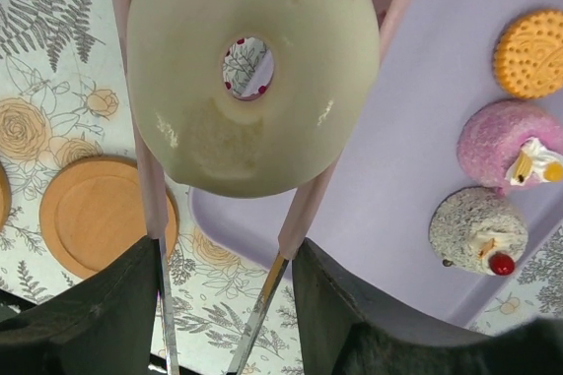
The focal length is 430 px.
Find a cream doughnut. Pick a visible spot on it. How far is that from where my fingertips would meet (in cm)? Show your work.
Where the fingertips would meet: at (226, 245), depth ≈ 14.9 cm
Cream doughnut: at (244, 149), depth ≈ 10.7 cm
Forward = object depth - fingertip depth = 10.7 - 14.9 = -4.2 cm
Right of the fingertips ≈ 0.5 cm
Down from the fingertips ≈ -2.9 cm
Total distance = √(forward² + right² + down²) = √((-4.2)² + 0.5² + (-2.9)²) = 5.1 cm
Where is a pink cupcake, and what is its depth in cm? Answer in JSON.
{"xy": [513, 138], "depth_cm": 23.7}
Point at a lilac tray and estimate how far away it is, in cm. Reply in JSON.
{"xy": [397, 175], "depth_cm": 27.4}
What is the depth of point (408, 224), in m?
0.285
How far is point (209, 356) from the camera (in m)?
0.321
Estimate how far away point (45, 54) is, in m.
0.249
